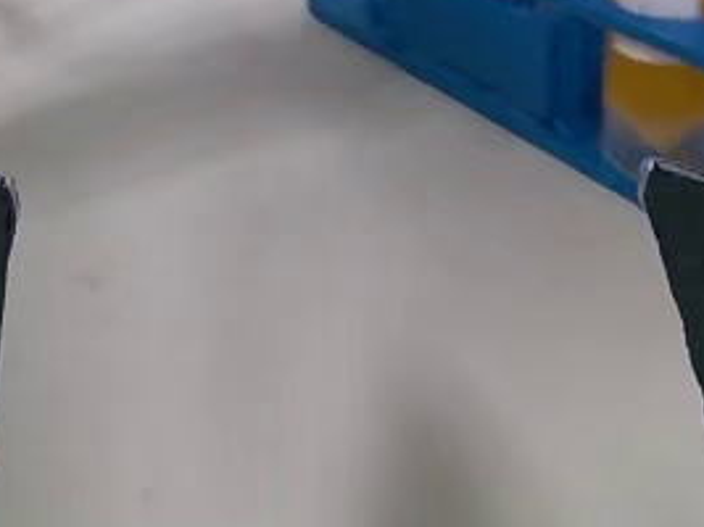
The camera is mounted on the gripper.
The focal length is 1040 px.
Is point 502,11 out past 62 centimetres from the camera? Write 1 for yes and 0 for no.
0
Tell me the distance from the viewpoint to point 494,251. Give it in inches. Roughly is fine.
9 inches
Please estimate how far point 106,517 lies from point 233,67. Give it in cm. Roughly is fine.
16 centimetres
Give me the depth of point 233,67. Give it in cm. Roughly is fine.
30 centimetres
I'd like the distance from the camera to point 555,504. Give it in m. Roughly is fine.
0.17 metres
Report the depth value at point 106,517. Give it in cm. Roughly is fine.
18 centimetres
